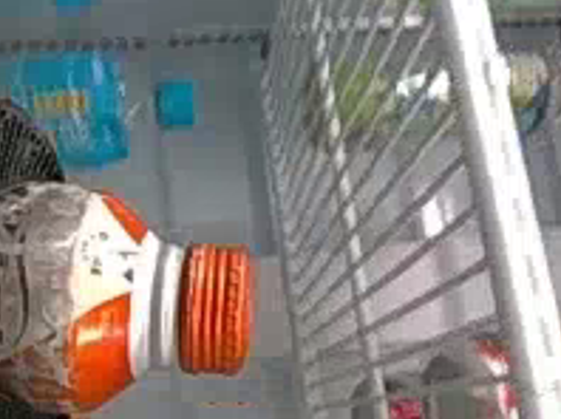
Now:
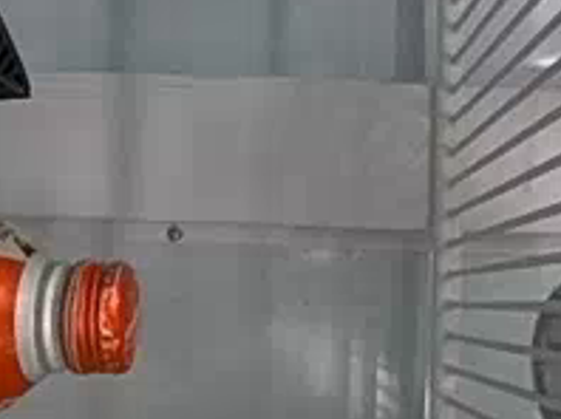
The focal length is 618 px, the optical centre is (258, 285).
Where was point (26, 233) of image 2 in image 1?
hidden
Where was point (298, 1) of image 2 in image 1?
[181, 207]
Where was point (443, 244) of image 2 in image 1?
[304, 364]
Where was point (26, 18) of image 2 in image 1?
out of view
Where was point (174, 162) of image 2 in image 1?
hidden
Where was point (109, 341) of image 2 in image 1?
out of view
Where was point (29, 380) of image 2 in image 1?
out of view
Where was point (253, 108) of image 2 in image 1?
hidden
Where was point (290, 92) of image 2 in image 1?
hidden
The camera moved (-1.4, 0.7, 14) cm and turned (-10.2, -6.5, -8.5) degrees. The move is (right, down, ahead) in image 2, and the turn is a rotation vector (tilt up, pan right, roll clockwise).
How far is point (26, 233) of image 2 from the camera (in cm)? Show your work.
Same point in image 1: hidden, so can't triangulate
Depth ~ 34.8 cm
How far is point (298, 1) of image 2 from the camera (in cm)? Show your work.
Same point in image 1: (181, 207)
Lens distortion: small
With the camera's turn undone = (181, 207) rotated by (10.2, 6.5, 8.5) degrees = (271, 87)
Disparity in y = 87 - 1 = 86 px
Pixels from centre = 87 - 285 = -198 px
Depth = (focal length * move down - pixels from centre * move ahead) / disparity = (618 * 0.7 - (-198) * 14) / 86 = (432.6 - (-2772)) / 86 = 3204.6 / 86 = 37.3 cm
